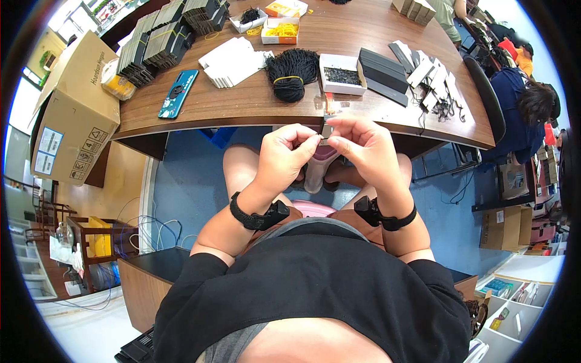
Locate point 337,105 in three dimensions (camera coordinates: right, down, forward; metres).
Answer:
(0.102, -0.152, 0.379)

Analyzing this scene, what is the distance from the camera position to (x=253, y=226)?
299 mm

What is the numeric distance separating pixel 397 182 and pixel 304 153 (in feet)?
0.436

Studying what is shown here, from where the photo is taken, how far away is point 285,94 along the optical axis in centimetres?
36.3

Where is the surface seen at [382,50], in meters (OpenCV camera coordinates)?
(0.280, -0.380, 0.419)

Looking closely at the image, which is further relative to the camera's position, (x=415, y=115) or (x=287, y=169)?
(x=415, y=115)

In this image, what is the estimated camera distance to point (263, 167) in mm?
254

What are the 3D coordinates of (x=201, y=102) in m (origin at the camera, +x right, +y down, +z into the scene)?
(-0.219, -0.181, 0.400)

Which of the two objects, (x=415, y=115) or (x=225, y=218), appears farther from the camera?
(x=415, y=115)

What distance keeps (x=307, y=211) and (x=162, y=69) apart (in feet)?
2.377

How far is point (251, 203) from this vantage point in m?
0.274

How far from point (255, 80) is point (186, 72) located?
0.225 meters

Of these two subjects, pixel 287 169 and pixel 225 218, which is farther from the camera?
pixel 225 218

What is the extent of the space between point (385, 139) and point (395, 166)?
0.126 feet

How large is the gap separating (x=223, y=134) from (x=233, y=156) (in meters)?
0.611

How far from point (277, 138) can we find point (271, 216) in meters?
0.154

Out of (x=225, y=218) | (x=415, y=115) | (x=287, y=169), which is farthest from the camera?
(x=415, y=115)

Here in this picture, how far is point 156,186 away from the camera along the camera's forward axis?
1.152 metres

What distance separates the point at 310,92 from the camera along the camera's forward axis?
0.388 m

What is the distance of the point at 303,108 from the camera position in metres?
0.382

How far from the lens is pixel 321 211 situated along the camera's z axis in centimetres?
65.3

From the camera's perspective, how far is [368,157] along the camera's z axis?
22.3 centimetres

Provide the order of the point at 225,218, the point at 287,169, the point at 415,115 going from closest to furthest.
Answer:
the point at 287,169 < the point at 225,218 < the point at 415,115
